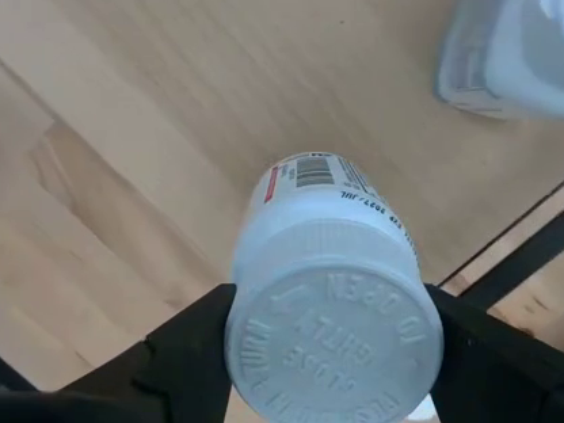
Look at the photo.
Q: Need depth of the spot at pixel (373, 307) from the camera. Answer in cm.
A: The spot at pixel (373, 307) sits about 8.2cm away.
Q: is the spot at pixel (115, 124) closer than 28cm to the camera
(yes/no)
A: Yes
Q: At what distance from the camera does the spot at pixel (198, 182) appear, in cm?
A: It's roughly 18.3cm from the lens.
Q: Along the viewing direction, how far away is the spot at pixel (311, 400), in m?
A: 0.087m, roughly.
